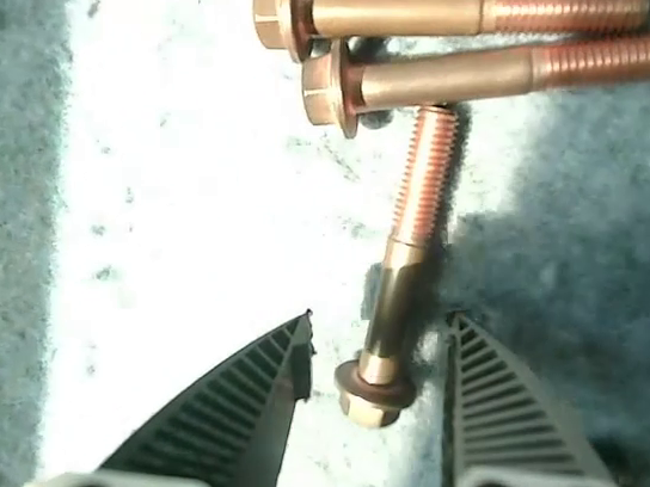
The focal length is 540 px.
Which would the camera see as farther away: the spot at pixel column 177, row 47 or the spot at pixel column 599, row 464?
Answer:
The spot at pixel column 177, row 47 is the farther one.
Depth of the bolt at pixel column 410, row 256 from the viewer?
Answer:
Maybe 12.1 cm.
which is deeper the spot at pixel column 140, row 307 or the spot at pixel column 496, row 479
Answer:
I'd go with the spot at pixel column 140, row 307.
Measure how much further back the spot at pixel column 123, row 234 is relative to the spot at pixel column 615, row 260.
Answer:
The spot at pixel column 123, row 234 sits 3.6 cm further back.
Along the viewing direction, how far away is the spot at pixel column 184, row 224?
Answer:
14.6 cm or so.
